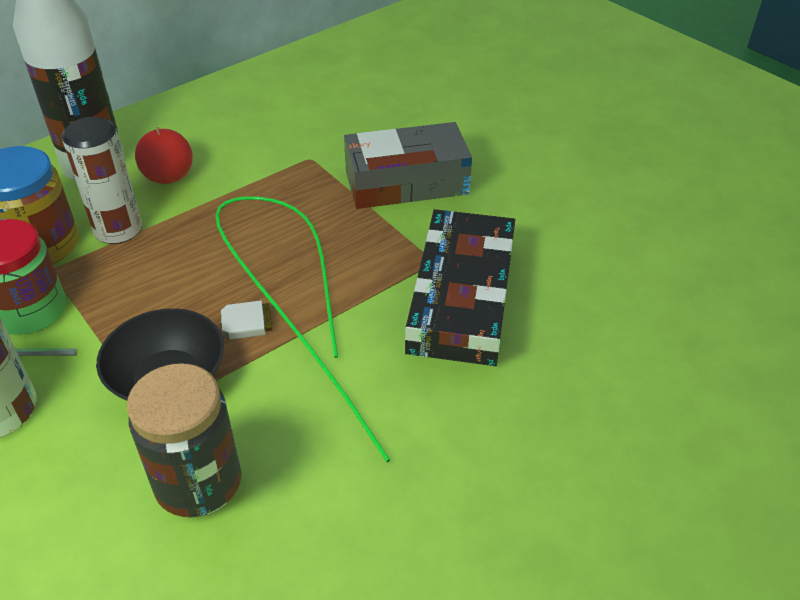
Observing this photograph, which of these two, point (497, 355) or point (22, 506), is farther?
point (497, 355)

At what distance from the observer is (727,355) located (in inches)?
32.29

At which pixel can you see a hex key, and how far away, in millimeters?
(47,351), 813 millimeters

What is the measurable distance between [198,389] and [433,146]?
45.3cm

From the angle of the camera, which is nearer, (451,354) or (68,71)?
(451,354)

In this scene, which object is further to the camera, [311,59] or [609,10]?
[609,10]

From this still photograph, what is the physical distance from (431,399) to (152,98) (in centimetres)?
63.1

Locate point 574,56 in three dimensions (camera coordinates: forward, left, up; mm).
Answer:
(1228, -253, 353)

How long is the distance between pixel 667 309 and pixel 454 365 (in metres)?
0.234

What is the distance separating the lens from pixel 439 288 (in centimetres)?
82.9

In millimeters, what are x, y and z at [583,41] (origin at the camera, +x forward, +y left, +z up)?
(1259, -273, 385)

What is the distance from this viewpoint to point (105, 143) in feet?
2.770

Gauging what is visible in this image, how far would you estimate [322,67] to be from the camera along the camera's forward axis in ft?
3.949

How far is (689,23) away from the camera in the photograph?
287.1 centimetres

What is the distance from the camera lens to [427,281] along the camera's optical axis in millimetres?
836

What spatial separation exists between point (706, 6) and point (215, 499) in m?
2.845

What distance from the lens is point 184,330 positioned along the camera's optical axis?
816mm

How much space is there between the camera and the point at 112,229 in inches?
35.88
